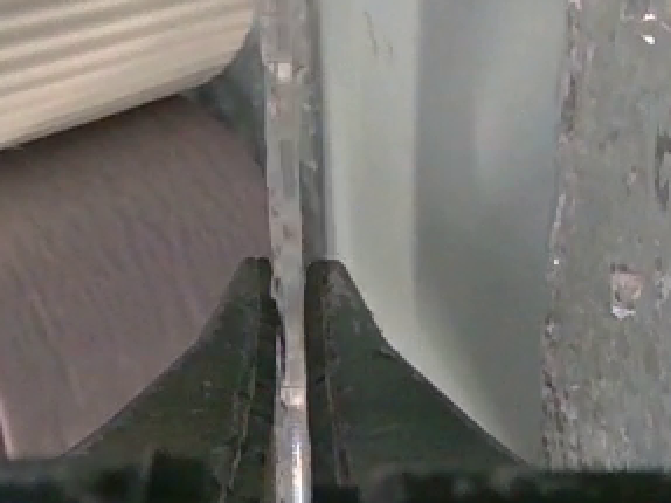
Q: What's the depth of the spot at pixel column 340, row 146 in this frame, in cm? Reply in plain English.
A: The z-distance from the camera to the spot at pixel column 340, row 146 is 24 cm.
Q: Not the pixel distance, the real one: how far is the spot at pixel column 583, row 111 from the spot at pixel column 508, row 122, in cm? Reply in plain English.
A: The actual distance between the spot at pixel column 583, row 111 and the spot at pixel column 508, row 122 is close to 2 cm.
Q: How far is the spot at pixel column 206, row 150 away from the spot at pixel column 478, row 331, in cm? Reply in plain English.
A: The straight-line distance between the spot at pixel column 206, row 150 and the spot at pixel column 478, row 331 is 8 cm.
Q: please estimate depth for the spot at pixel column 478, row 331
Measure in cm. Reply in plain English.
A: The distance between the camera and the spot at pixel column 478, row 331 comes out to 23 cm.
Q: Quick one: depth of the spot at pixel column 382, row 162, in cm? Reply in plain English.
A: In this image, the depth of the spot at pixel column 382, row 162 is roughly 23 cm.
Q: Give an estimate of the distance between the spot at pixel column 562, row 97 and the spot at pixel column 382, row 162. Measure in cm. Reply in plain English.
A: The direct distance between the spot at pixel column 562, row 97 and the spot at pixel column 382, row 162 works out to 5 cm.
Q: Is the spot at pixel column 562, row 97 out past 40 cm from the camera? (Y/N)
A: N
